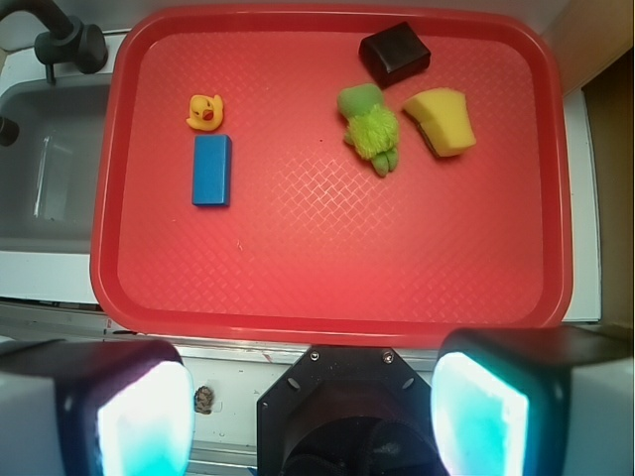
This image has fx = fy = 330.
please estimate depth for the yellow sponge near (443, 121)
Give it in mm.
around 262 mm
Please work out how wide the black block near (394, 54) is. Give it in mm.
around 53 mm
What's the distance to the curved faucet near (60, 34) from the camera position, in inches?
around 10.9 in
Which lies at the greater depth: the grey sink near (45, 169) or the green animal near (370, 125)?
the grey sink
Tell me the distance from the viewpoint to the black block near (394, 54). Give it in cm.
around 27.9 cm
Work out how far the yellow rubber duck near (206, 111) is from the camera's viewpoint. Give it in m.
around 0.280 m
